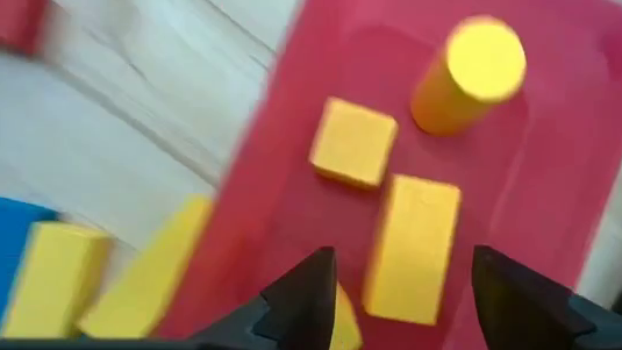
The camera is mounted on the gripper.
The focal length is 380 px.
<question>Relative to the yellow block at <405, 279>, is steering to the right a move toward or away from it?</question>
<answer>toward</answer>
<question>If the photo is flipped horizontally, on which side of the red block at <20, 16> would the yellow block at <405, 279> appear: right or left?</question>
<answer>left</answer>
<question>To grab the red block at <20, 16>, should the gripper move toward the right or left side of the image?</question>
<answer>left</answer>
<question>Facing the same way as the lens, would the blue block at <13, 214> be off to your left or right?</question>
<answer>left</answer>
